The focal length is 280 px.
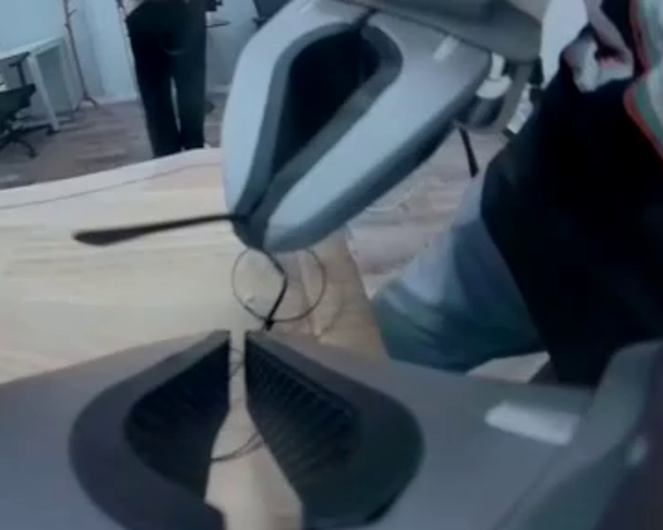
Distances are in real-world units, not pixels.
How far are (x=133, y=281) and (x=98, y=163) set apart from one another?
6.365 ft

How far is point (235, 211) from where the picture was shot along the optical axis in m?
0.096

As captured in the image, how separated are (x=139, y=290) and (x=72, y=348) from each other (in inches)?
2.04

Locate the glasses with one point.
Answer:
[168,226]

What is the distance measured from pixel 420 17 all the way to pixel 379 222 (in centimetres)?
131.0

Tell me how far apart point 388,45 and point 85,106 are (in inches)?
126.27

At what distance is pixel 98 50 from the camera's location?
1420 millimetres

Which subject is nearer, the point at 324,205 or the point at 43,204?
the point at 324,205

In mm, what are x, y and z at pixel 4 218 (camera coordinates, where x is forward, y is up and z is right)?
(138, 22, -285)

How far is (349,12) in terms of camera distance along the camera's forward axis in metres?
0.101

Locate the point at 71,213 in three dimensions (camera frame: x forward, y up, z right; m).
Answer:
(0.162, 0.032, -0.210)

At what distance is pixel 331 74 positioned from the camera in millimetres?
116

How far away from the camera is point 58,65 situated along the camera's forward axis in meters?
1.284

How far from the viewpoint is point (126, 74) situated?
171.9 cm

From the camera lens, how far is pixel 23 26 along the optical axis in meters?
0.861

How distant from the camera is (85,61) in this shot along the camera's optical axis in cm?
142.9

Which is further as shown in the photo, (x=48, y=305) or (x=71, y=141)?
(x=71, y=141)

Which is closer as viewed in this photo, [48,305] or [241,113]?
[241,113]
